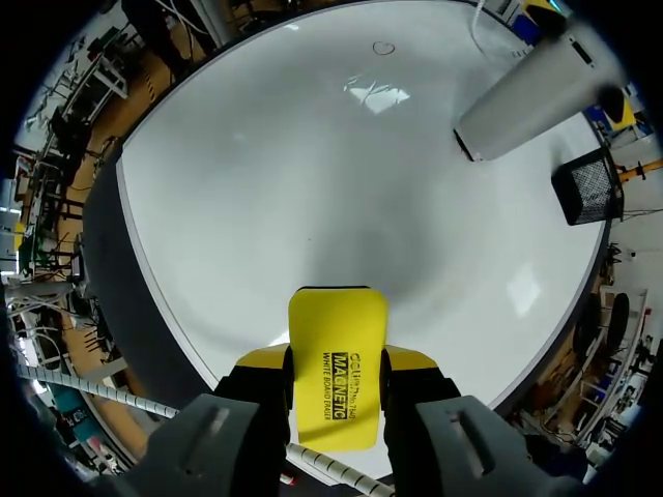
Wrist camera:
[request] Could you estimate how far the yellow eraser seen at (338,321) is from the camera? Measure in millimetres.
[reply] 90 mm.
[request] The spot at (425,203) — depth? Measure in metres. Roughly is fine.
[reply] 0.17 m.
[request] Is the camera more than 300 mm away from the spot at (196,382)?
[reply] No.
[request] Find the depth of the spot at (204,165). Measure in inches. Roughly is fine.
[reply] 7 in.
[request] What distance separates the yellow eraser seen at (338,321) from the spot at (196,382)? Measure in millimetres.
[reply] 204 mm.
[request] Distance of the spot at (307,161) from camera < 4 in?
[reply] No.
